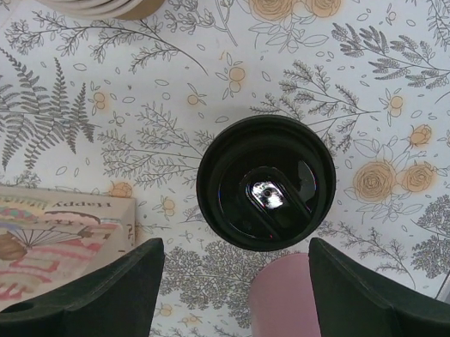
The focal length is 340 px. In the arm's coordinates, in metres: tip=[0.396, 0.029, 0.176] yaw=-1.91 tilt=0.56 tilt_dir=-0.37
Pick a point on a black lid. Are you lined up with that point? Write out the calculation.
Black lid: at (265, 184)
Where the gripper would land: (234, 203)
Error right in the image ≈ 0.018 m
Error up in the image ≈ 0.012 m
Image right, in the arm's axes = (cos(yaw), sin(yaw)) = (cos(-1.91), sin(-1.91)) = (-0.333, -0.943)
Image up, in the arm's axes = (-sin(yaw), cos(yaw)) = (0.943, -0.333)
Move = error right * image right + error up * image up = 0.018 * (-0.333, -0.943) + 0.012 * (0.943, -0.333) = (0.005, -0.021) m
New position = tip + move = (0.396, 0.029) + (0.005, -0.021) = (0.401, 0.008) m
Length of the move = sqrt(0.005^2 + (-0.021)^2) = 0.022 m
Lined up (within 0.02 m)? 0.022 >= 0.02, so no
